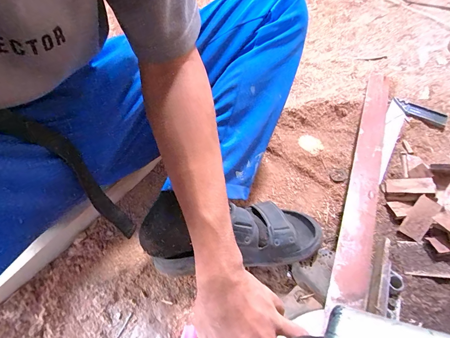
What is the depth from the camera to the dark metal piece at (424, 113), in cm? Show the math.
Edge pixels: (393, 99), (448, 118)
Actual size parallel to the image plane ~ 14.1 cm
Apparent size = sqrt((448 - 393)**2 + (118 - 99)**2) = 58 px
Focal length ~ 270 px
Distance = focal length * actual size / apparent size = 270 * 14.1 / 58 = 65.6 cm
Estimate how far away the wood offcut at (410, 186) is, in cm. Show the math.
Edge pixels: (385, 185), (436, 185)
Actual size parallel to the image plane ~ 9.7 cm
Apparent size = 436 - 385 = 51 px
Distance = focal length * actual size / apparent size = 270 * 9.7 / 51 = 51.4 cm
